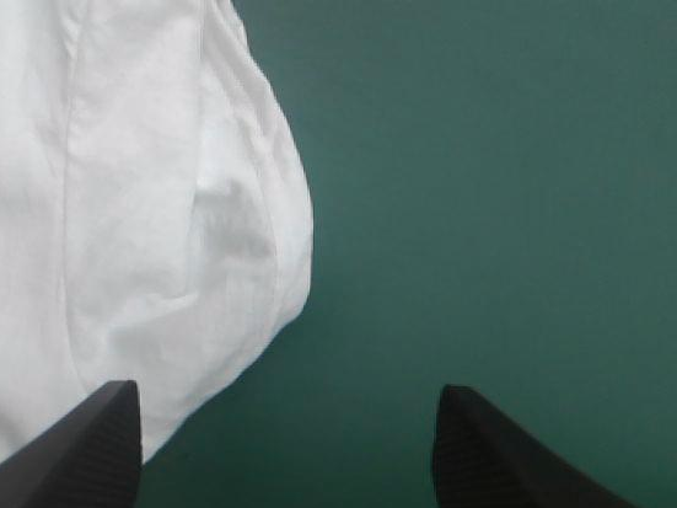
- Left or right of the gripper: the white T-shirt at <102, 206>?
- Pretty sure it's left.
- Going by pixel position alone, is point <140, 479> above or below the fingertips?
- In the image, point <140, 479> is below the fingertips.
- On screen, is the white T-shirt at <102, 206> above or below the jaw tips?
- The white T-shirt at <102, 206> appears above the jaw tips in the image.
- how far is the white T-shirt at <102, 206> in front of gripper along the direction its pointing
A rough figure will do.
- 12 centimetres in the pointing direction.
